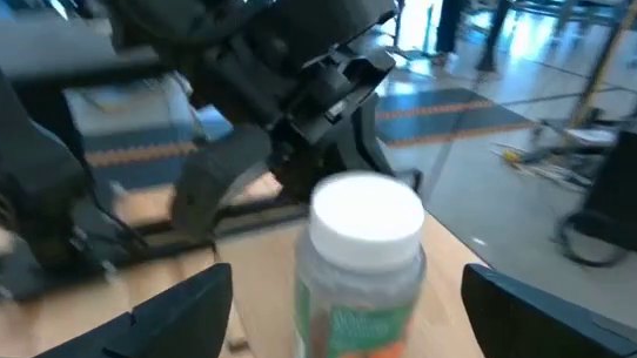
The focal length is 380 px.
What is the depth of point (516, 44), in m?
4.489
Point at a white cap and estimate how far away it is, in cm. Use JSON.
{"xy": [367, 208], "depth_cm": 15.7}
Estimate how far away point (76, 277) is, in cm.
45.2
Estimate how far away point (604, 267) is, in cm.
172.1
